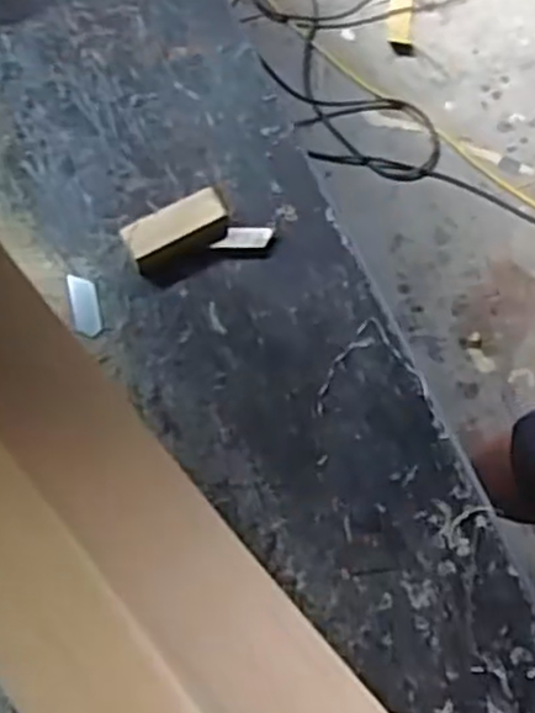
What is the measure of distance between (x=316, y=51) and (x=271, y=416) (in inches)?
45.73

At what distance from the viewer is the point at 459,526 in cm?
58.1

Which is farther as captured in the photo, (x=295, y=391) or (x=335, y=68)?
(x=335, y=68)

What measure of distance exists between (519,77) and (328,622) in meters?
1.335

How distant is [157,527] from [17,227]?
0.861 ft

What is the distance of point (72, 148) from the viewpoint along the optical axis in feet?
2.195

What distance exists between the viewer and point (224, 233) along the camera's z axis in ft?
2.078

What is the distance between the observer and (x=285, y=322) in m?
0.627

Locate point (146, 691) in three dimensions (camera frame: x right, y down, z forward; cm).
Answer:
(-7.0, 19.0, 50.5)

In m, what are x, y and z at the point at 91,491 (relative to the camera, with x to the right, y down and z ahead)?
(-0.111, 0.085, 0.546)

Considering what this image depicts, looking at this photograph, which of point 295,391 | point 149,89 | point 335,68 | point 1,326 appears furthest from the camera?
point 335,68

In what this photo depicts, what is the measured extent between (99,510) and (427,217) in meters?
1.078

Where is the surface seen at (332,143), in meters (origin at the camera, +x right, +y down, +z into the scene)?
(0.118, -0.387, 1.526)

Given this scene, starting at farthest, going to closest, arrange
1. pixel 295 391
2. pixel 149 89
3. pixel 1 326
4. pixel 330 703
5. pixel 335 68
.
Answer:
pixel 335 68 → pixel 149 89 → pixel 295 391 → pixel 1 326 → pixel 330 703

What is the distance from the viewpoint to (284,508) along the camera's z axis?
0.585 meters

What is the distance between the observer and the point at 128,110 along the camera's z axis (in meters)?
0.683

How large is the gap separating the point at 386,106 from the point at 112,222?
3.439ft

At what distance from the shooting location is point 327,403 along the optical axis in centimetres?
60.9

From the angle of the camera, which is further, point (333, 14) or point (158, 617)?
point (333, 14)

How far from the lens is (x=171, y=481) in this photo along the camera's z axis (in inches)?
21.97

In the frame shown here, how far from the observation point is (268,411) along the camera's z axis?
0.606m

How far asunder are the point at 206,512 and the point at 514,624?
0.208 metres
